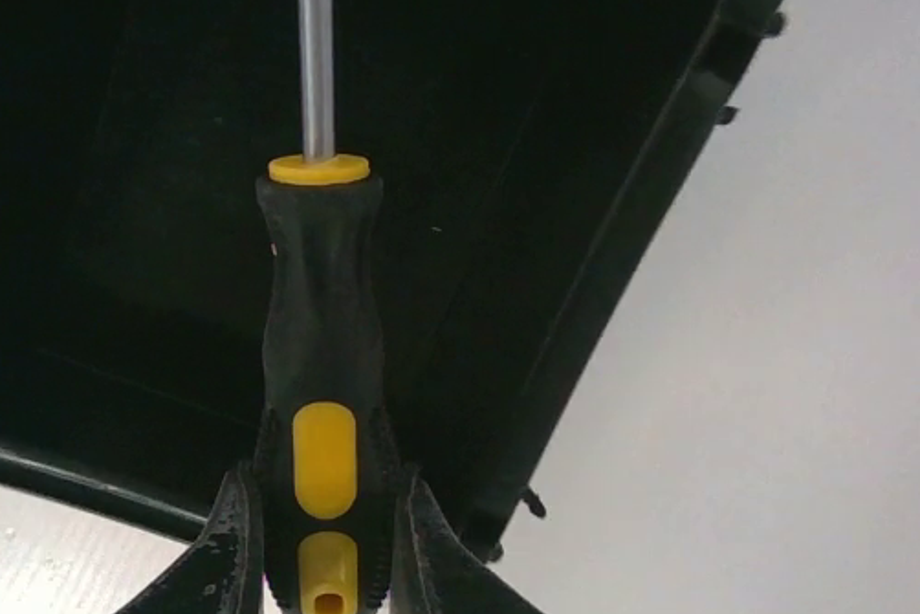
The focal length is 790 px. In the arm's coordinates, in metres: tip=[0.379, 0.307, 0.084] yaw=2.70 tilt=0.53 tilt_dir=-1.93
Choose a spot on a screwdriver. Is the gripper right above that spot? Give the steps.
Screwdriver: pixel (325, 464)
Where the gripper would land: (337, 485)
Error right in the image ~ -0.001 m
Error up in the image ~ 0.016 m
Image right, in the arm's axes = (cos(yaw), sin(yaw)) = (cos(2.70), sin(2.70)) = (-0.904, 0.427)
Image up, in the arm's axes = (-sin(yaw), cos(yaw)) = (-0.427, -0.904)
Move = error right * image right + error up * image up = -0.001 * (-0.904, 0.427) + 0.016 * (-0.427, -0.904) = (-0.006, -0.015) m
Target = tip + move = (0.379, 0.307) + (-0.006, -0.015) = (0.373, 0.292) m
Distance to move = sqrt((-0.006)**2 + (-0.015)**2) = 0.016 m
Lined up (within 0.02 m)? 0.016 < 0.02, so yes
